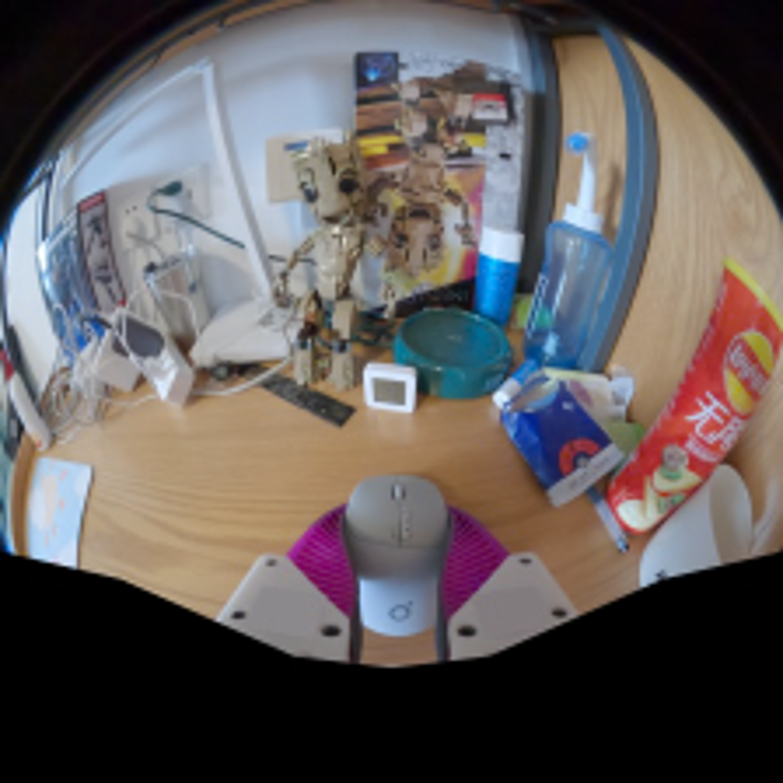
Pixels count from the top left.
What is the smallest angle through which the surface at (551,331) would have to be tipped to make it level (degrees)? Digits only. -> 90
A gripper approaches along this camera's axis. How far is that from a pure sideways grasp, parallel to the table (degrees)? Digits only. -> 44
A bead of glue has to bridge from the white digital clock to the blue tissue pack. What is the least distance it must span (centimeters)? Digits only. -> 7.2
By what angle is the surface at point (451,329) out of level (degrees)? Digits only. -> 7
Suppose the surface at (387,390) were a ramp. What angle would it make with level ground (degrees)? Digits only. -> 89
